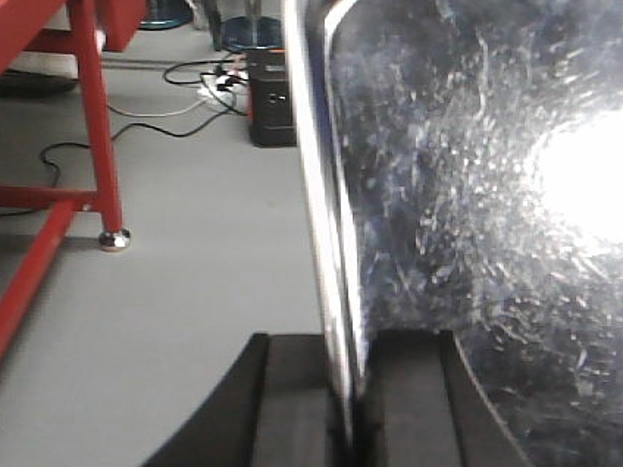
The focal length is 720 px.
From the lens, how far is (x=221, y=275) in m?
1.812

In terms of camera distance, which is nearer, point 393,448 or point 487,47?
point 393,448

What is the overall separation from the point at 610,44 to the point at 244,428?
0.478ft

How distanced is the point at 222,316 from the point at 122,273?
282 mm

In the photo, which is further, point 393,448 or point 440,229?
point 440,229

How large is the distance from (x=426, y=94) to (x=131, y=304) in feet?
5.303

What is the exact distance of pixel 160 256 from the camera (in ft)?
6.072

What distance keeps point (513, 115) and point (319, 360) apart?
10.0 cm

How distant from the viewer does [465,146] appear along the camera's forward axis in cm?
17.4

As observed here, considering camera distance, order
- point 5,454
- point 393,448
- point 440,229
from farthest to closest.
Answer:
point 5,454, point 440,229, point 393,448

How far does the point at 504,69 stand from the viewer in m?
0.179

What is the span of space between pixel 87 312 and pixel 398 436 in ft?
5.538

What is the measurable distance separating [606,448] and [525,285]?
0.135 feet

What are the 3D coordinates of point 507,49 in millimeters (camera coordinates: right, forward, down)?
(50, 179, -47)

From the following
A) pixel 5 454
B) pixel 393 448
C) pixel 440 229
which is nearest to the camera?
pixel 393 448

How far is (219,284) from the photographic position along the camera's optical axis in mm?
1786

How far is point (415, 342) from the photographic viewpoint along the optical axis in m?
0.105

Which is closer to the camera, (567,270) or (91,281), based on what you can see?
(567,270)

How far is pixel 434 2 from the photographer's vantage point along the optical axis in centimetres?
17.6

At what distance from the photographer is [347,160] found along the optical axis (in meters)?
0.164

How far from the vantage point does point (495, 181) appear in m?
0.173

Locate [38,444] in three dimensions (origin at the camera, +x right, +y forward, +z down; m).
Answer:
(-0.497, 1.402, 0.383)

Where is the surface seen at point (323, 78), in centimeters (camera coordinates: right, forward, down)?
(0.3, 16.1, -3.5)
